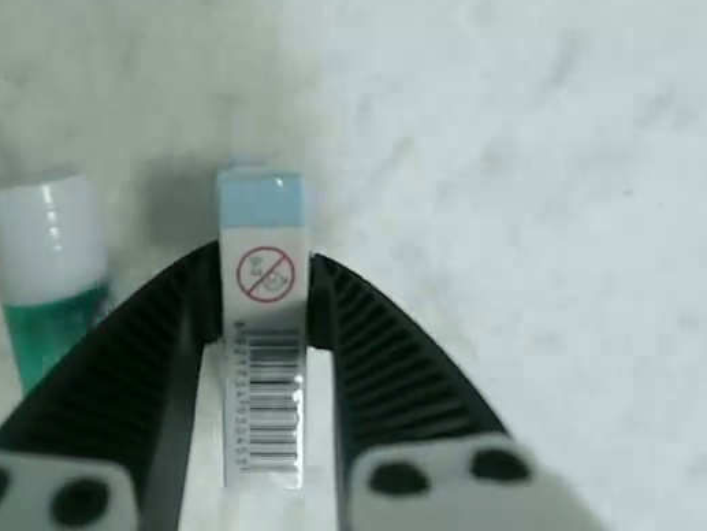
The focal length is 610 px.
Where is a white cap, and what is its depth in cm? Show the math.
Position in the image: (52, 271)
Edge pixels: (33, 180), (54, 300)
Apparent size = √((54 - 33)² + (300 - 180)²) = 122 px
True size ≈ 2.8 cm
Distance from the camera = focal length · true size / apparent size = 610 · 2.8 / 122 = 14.0 cm
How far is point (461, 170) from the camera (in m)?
0.166
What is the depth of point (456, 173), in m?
0.166
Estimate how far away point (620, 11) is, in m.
0.164
